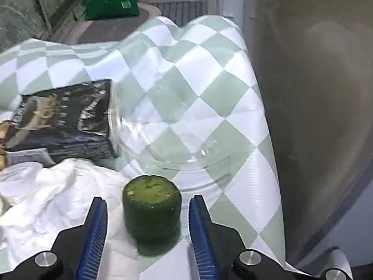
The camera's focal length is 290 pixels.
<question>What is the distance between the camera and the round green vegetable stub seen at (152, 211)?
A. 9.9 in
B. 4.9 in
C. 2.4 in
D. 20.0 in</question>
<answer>B</answer>
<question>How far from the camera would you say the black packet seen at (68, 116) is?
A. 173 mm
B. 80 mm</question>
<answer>A</answer>
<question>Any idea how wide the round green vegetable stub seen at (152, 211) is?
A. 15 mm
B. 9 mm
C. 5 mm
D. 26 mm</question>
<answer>D</answer>
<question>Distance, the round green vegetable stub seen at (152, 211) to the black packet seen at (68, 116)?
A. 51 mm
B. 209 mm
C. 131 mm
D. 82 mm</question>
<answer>D</answer>
